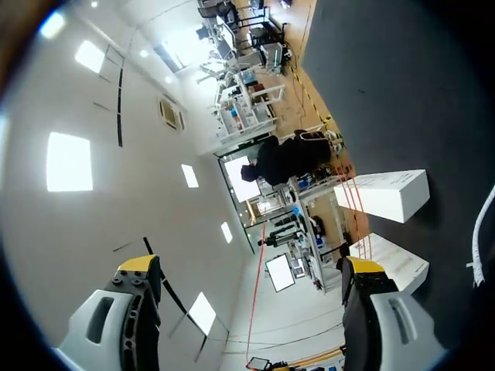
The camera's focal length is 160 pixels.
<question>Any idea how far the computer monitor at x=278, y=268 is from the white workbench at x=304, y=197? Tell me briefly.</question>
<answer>1.239 m</answer>
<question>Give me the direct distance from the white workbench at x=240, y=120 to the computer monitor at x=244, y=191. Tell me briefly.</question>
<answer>I'd say 2.802 m.</answer>
